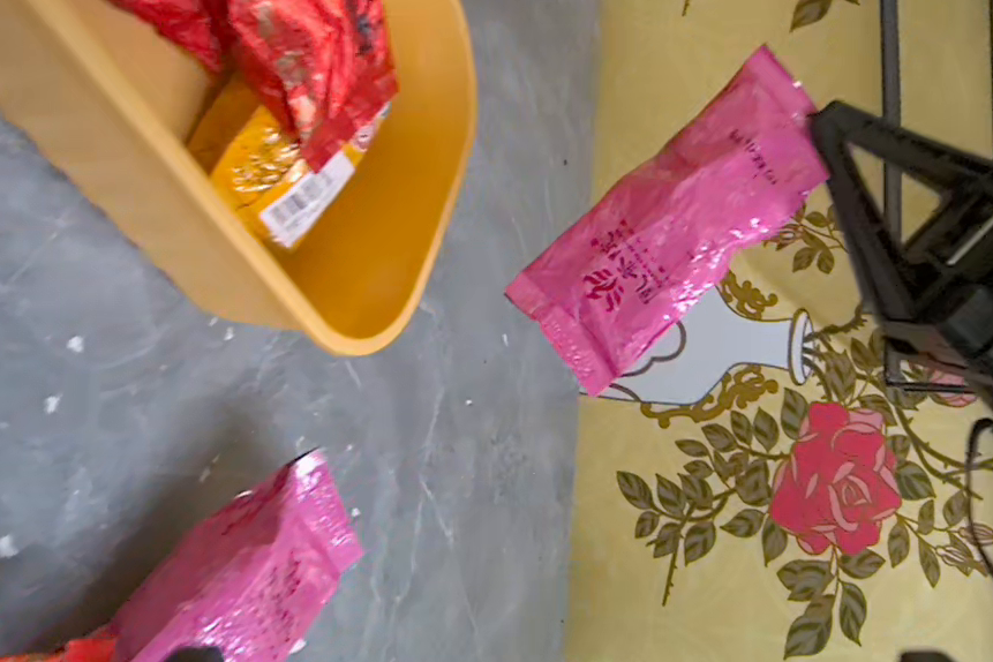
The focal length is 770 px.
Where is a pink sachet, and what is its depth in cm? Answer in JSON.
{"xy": [612, 284], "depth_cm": 30.1}
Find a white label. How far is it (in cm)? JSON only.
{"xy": [290, 216], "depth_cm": 29.8}
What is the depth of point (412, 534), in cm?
43.1
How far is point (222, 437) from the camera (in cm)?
29.7
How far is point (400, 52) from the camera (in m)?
0.35
